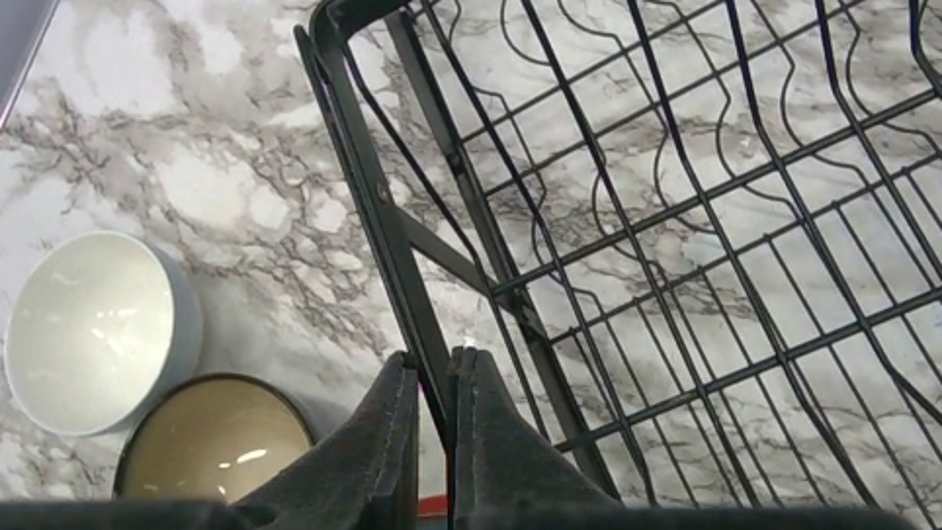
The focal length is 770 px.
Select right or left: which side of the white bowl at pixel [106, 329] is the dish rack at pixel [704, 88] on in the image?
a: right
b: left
a: right
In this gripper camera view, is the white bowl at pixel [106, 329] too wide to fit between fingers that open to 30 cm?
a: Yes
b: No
b: No
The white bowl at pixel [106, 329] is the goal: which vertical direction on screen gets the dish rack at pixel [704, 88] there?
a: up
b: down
b: down
